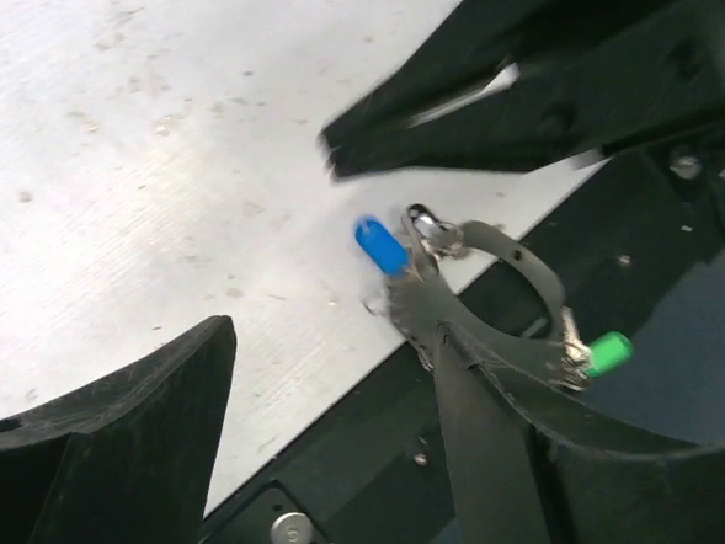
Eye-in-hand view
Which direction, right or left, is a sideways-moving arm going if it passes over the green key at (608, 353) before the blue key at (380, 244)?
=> left
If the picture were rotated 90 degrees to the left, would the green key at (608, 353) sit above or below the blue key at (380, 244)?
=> above
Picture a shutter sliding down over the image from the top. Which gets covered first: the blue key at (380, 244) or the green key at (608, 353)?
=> the blue key
